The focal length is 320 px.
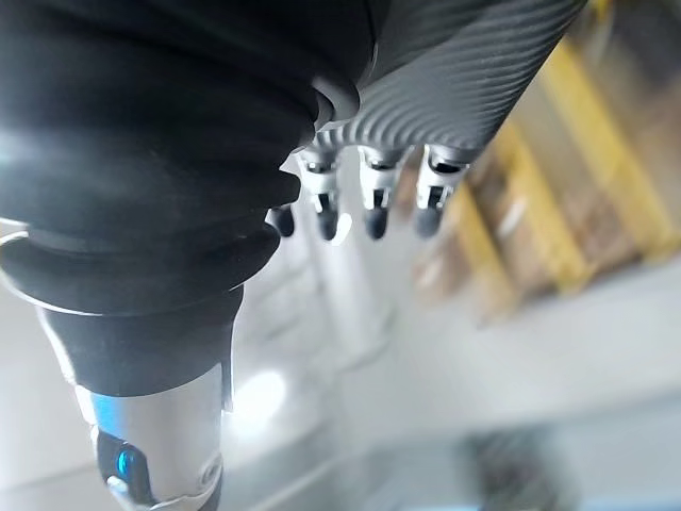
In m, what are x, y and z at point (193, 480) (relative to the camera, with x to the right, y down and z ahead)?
(-0.054, 0.081, 0.123)

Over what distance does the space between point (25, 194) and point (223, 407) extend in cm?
13.2

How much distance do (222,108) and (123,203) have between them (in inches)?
1.06

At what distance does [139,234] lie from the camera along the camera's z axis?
0.064 meters

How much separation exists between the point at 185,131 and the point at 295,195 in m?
0.039

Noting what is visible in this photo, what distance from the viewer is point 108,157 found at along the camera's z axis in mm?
57

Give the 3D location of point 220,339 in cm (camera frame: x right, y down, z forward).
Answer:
(-4.9, 3.1, 13.9)

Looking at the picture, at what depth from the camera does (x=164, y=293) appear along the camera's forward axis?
2.77 inches

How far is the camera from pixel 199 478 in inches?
4.91

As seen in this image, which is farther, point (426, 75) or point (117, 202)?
point (426, 75)

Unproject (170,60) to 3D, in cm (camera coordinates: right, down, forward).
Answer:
(-2.8, -3.5, 5.5)

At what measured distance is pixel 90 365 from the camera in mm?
85

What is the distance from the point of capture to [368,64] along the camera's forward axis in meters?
0.105

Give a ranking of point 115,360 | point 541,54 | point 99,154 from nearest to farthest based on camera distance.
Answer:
point 99,154, point 115,360, point 541,54

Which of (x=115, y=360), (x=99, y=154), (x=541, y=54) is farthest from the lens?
(x=541, y=54)

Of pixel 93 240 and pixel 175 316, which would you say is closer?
pixel 93 240

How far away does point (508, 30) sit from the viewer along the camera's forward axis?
102 mm

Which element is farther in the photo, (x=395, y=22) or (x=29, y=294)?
(x=395, y=22)

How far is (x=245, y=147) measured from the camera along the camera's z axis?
0.240ft

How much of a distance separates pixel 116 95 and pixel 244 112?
2.3cm

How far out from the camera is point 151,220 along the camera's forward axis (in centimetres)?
6.4

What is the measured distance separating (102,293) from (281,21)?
0.066 metres

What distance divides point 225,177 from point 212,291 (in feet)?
0.090
